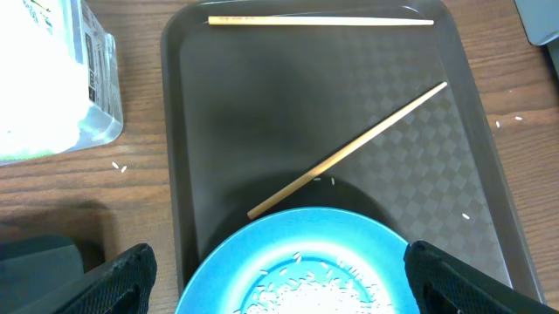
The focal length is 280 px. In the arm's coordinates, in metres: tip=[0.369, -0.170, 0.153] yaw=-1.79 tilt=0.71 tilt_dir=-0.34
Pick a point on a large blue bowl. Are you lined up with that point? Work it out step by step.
Large blue bowl: at (320, 248)
Going straight down, the gripper lands at: (263, 241)
Offset right in the picture ≈ 0.050 m
Offset up in the picture ≈ -0.006 m
Picture right, in the arm's axes = (cos(yaw), sin(yaw)) = (cos(-1.79), sin(-1.79)) = (-0.217, -0.976)
Picture up, in the arm's axes = (-sin(yaw), cos(yaw)) = (0.976, -0.217)
Move = offset right · picture right + offset up · picture up = 0.050 · (-0.217, -0.976) + (-0.006) · (0.976, -0.217) = (-0.017, -0.047) m
Goal = tip + move = (0.369, -0.170) + (-0.017, -0.047) = (0.352, -0.217) m
Length of the move = √((-0.017)² + (-0.047)²) = 0.050 m
Lined up (within 0.02 m)? 0.050 ≥ 0.02, so no
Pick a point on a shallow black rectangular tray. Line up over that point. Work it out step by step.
Shallow black rectangular tray: at (278, 91)
Going straight down, the gripper lands at: (263, 241)
Offset right in the picture ≈ 0.012 m
Offset up in the picture ≈ 0.141 m
Picture right, in the arm's axes = (cos(yaw), sin(yaw)) = (cos(-1.79), sin(-1.79)) = (-0.217, -0.976)
Picture up, in the arm's axes = (-sin(yaw), cos(yaw)) = (0.976, -0.217)
Move = offset right · picture right + offset up · picture up = 0.012 · (-0.217, -0.976) + 0.141 · (0.976, -0.217) = (0.135, -0.042) m
Goal = tip + move = (0.369, -0.170) + (0.135, -0.042) = (0.504, -0.212) m
Length of the move = √(0.135² + (-0.042)²) = 0.141 m
Lined up before moving (within 0.02 m)? 0.141 ≥ 0.02, so no
